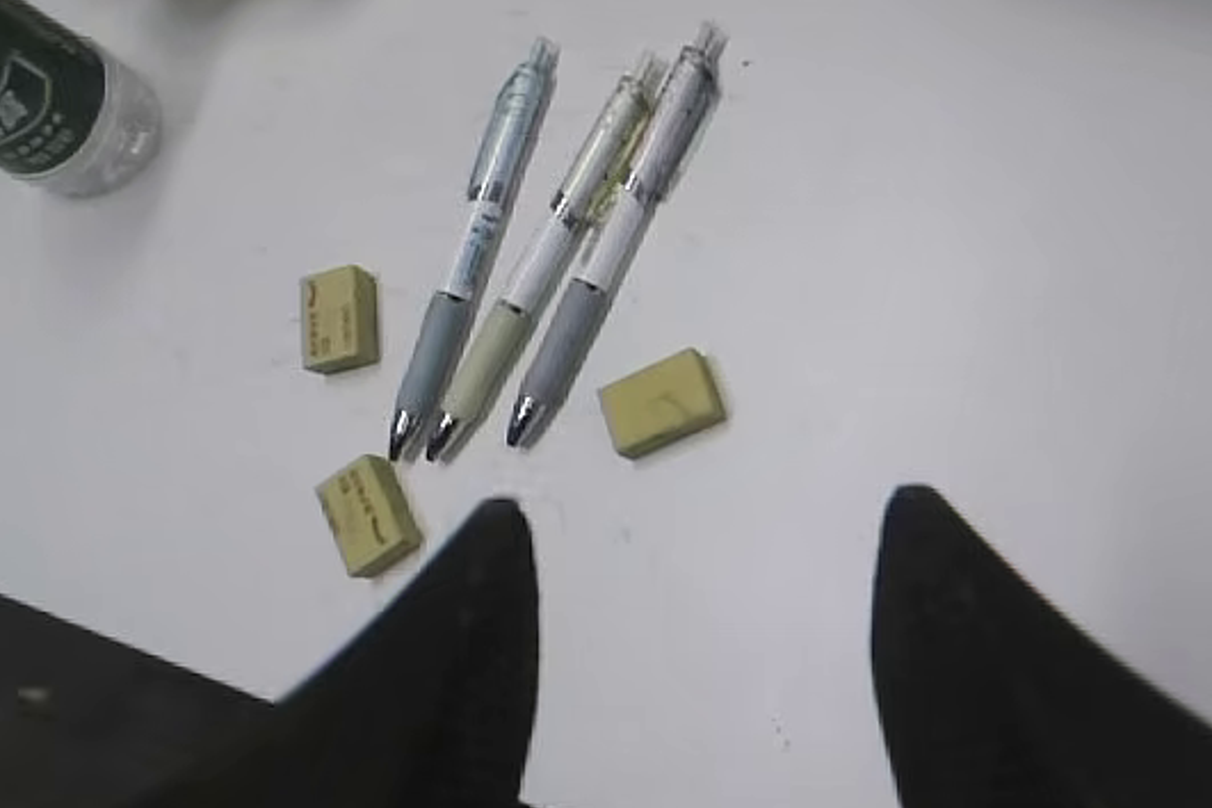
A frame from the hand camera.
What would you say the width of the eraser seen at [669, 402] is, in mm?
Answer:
21 millimeters
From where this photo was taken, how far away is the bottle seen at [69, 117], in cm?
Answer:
37.8 centimeters
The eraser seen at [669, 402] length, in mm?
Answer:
33 millimeters
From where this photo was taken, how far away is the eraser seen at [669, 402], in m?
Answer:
0.308 meters
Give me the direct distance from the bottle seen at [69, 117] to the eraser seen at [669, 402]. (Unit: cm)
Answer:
23.5 centimeters
